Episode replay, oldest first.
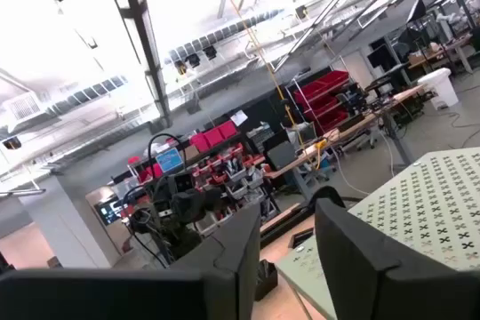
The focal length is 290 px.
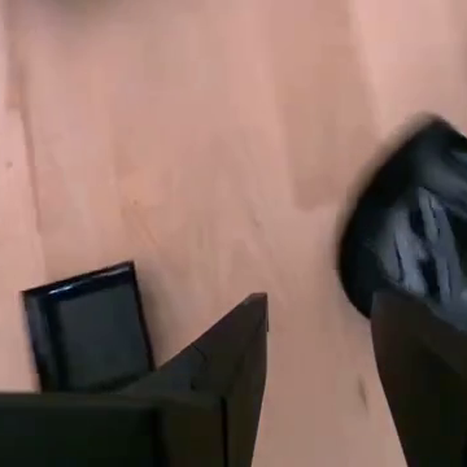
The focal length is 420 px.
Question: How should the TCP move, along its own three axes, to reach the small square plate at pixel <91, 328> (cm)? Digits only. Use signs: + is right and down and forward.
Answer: -10.2, 6.0, 8.2

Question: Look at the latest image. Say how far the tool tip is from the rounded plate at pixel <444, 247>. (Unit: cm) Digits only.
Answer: 10.3

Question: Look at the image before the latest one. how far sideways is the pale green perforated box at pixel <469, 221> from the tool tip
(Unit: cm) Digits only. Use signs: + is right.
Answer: 13.3

